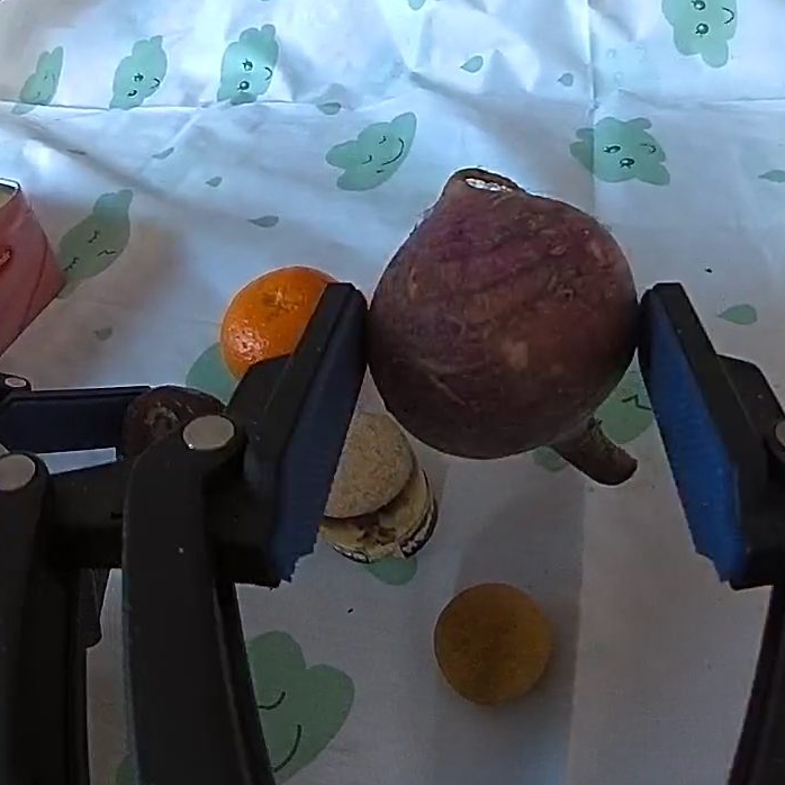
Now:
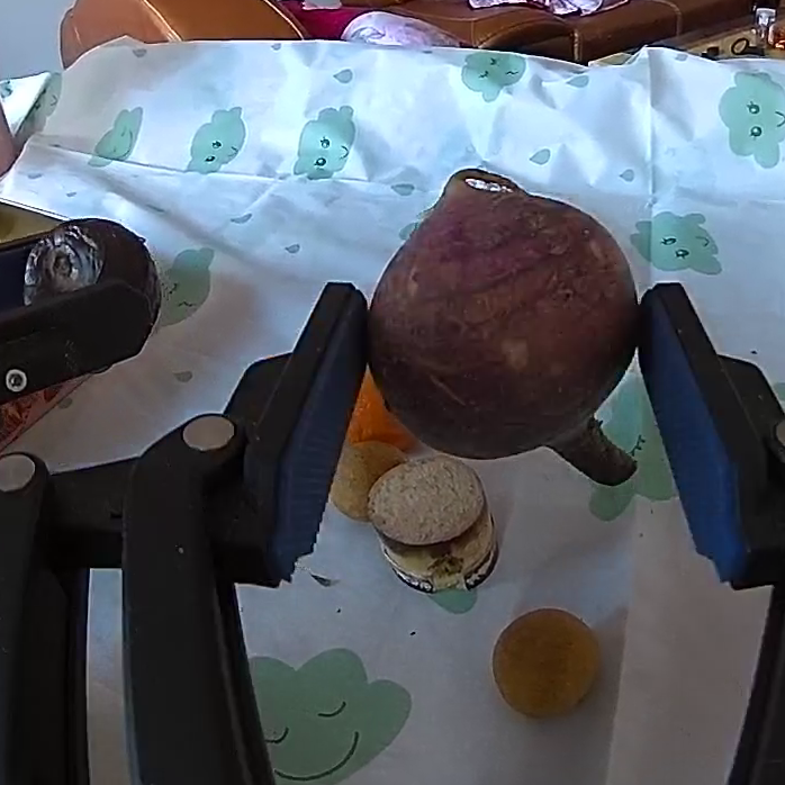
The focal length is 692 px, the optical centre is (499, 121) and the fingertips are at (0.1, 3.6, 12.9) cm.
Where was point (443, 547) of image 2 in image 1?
[370, 518]
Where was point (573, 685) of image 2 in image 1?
[524, 669]
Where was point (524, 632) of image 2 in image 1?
[466, 611]
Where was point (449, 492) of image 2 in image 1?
[373, 454]
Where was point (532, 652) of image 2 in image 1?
[476, 635]
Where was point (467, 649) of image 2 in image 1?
[407, 627]
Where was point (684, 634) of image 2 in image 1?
[644, 604]
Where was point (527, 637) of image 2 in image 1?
[470, 618]
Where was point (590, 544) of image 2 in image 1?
[537, 502]
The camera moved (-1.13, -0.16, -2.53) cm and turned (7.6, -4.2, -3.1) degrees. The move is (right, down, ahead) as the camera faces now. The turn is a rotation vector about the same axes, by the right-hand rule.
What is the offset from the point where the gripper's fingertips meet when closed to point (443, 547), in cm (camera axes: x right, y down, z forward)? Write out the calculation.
Match in image 1: (370, 518)
Lens distortion: too large to triangulate
Depth by eye ≈ 15.3 cm
Right of the camera ≈ -1.4 cm
Down from the camera ≈ 10.9 cm
From the fingertips = (right, down, depth) - fingertips = (-1.4, 10.9, 15.3) - (0.1, 3.6, 12.9) = (-1.5, 7.3, 2.4) cm
Between the fingers? no
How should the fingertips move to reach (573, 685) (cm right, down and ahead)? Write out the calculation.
Match in image 1: (524, 669)
Lens distortion: too large to triangulate
Depth by eye ≈ 11.9 cm
Right of the camera ≈ 1.7 cm
Down from the camera ≈ 13.0 cm
From the fingertips = (right, down, depth) - fingertips = (1.7, 13.0, 11.9) - (0.1, 3.6, 12.9) = (1.6, 9.4, -1.0) cm
Between the fingers? no
